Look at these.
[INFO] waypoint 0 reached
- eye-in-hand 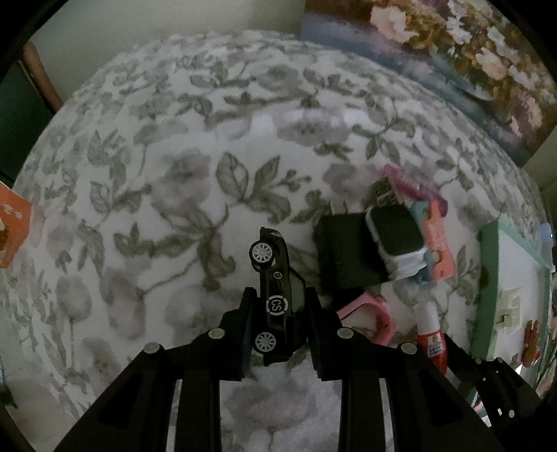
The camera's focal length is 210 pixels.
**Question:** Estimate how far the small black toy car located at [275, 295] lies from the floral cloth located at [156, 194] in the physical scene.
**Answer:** approx. 139 mm

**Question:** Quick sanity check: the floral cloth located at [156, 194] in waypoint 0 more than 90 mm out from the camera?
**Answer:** yes

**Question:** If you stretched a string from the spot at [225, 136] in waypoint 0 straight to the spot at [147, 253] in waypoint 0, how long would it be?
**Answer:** approx. 125 mm

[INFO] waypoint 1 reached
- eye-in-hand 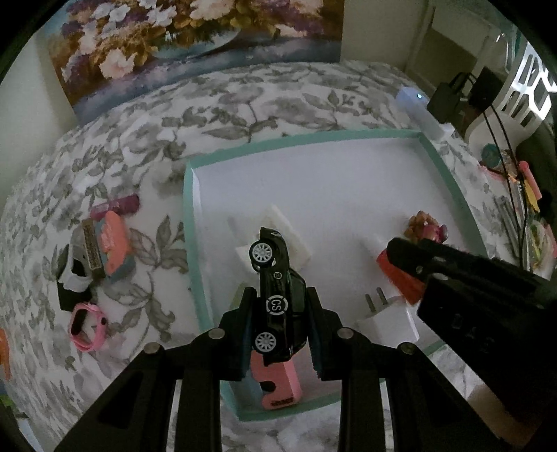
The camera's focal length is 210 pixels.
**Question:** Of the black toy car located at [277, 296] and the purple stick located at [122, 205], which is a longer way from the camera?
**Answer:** the purple stick

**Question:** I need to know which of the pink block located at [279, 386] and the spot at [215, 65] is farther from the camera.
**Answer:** the spot at [215, 65]

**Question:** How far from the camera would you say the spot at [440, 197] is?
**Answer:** approx. 208 mm

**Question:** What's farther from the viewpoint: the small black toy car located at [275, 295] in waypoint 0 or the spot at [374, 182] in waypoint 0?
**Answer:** the spot at [374, 182] in waypoint 0

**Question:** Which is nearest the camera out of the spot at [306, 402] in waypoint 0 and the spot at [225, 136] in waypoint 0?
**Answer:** the spot at [306, 402] in waypoint 0

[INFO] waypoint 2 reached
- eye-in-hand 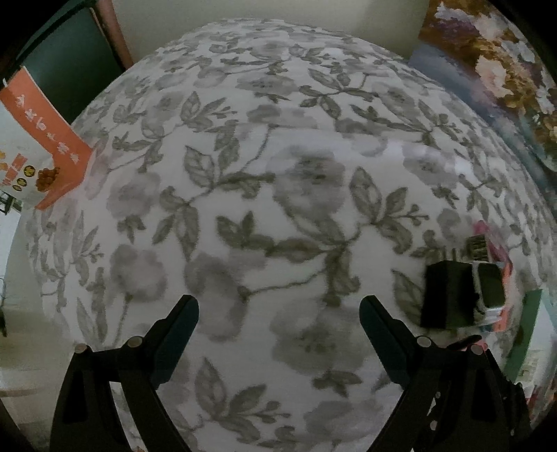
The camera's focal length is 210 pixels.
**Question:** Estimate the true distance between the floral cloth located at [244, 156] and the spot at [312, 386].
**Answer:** approx. 191 mm

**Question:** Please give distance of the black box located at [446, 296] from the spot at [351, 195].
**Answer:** approx. 108 mm

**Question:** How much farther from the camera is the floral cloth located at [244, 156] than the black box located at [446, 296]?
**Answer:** approx. 62 mm

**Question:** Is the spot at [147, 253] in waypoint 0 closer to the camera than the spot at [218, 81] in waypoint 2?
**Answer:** yes

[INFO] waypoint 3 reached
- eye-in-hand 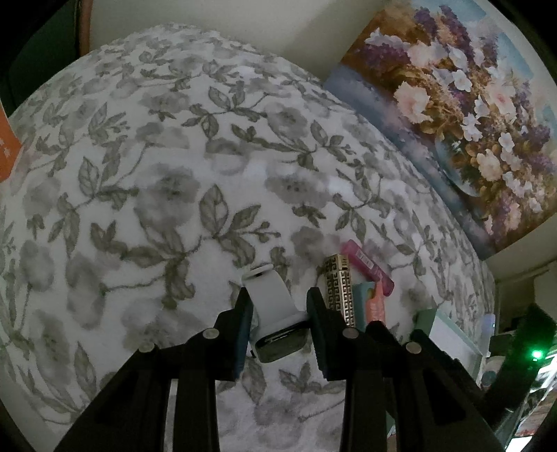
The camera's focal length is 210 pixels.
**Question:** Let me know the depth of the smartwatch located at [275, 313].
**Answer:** approx. 101 mm

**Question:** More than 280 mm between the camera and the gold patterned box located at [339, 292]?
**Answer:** no

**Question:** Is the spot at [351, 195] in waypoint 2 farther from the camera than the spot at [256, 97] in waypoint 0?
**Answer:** no

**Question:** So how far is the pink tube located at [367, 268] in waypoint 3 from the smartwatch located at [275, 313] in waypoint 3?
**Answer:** approx. 149 mm

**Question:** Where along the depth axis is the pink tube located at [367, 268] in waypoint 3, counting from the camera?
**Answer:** approx. 214 mm

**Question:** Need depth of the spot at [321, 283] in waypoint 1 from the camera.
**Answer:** approx. 176 mm

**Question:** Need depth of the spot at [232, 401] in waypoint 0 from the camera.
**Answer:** approx. 123 mm

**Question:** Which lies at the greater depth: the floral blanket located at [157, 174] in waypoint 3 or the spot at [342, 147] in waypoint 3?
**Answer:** the spot at [342, 147] in waypoint 3

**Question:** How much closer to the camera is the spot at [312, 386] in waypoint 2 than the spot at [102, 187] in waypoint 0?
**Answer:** 39 mm

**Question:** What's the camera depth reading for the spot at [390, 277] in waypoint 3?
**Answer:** approx. 234 mm

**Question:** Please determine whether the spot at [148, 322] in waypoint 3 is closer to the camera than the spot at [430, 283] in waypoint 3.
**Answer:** yes

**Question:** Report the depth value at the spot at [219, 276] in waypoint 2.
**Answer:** approx. 149 mm

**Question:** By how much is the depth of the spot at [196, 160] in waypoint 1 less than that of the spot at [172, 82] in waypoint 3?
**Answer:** 31 mm

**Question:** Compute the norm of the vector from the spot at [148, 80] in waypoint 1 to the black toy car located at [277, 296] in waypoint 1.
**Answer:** approx. 456 mm

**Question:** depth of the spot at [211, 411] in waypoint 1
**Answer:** approx. 43 mm

